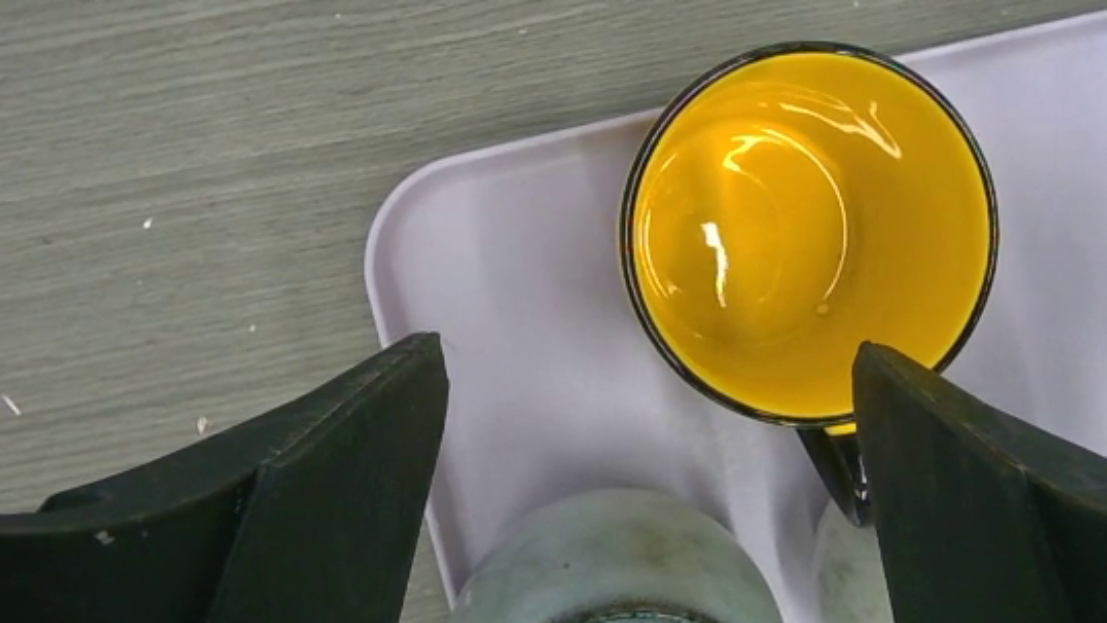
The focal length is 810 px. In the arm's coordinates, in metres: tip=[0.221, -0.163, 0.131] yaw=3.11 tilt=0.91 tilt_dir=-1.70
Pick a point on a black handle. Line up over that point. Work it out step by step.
Black handle: at (838, 469)
Going straight down, the gripper lands at: (605, 323)
Offset right in the image ~ 0.055 m
Offset up in the image ~ -0.034 m
Image right, in the arm's axes = (cos(yaw), sin(yaw)) = (cos(3.11), sin(3.11)) = (-1.000, 0.032)
Image up, in the arm's axes = (-sin(yaw), cos(yaw)) = (-0.032, -1.000)
Move = offset right * image right + offset up * image up = 0.055 * (-1.000, 0.032) + (-0.034) * (-0.032, -1.000) = (-0.054, 0.036) m
Target = tip + move = (0.221, -0.163) + (-0.054, 0.036) = (0.167, -0.127) m
Distance to move = sqrt((-0.054)**2 + 0.036**2) = 0.065 m
Already lined up (within 0.02 m)? 0.065 >= 0.02, so no
